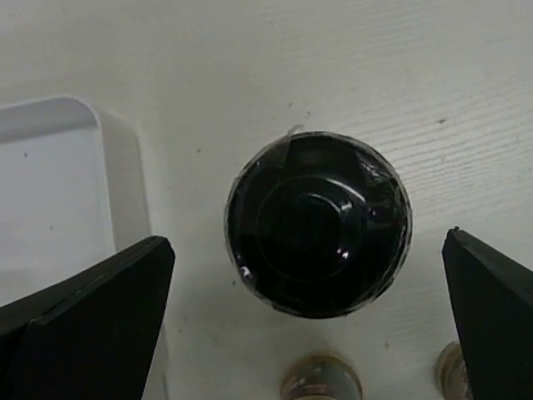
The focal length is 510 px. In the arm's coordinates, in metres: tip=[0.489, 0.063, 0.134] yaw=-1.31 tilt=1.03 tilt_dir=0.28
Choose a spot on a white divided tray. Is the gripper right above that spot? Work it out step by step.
White divided tray: at (122, 143)
Spot straight below the gripper: (306, 246)
Gap right in the image ≈ -0.096 m
Gap up in the image ≈ 0.054 m
Image right, in the arm's axes = (cos(yaw), sin(yaw)) = (cos(-1.31), sin(-1.31)) = (0.258, -0.966)
Image up, in the arm's axes = (-sin(yaw), cos(yaw)) = (0.966, 0.258)
Move = gap right × image right + gap up × image up = -0.096 × (0.258, -0.966) + 0.054 × (0.966, 0.258) = (0.027, 0.107) m
Target = tip + move = (0.489, 0.063) + (0.027, 0.107) = (0.516, 0.170) m
Length of the move = √(0.027² + 0.107²) = 0.110 m
Lined up (within 0.02 m)? 0.110 ≥ 0.02, so no
